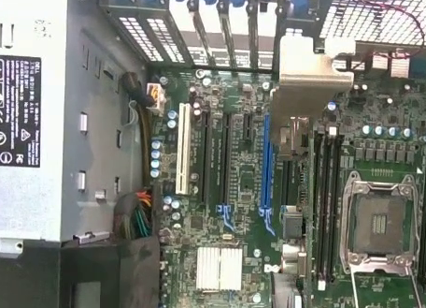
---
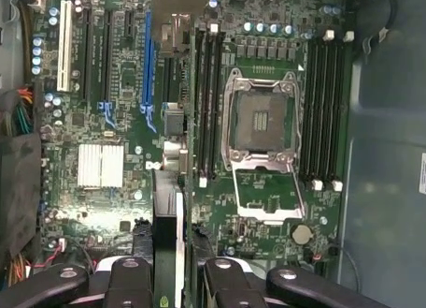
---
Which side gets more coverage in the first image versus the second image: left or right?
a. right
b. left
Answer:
b
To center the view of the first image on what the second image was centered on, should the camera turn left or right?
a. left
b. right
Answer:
b
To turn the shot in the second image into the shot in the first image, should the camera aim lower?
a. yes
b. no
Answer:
b
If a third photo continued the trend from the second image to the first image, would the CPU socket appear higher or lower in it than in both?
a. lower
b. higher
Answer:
a
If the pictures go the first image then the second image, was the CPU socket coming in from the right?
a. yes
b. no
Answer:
a
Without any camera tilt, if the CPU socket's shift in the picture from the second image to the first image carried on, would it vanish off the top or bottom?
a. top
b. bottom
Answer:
b
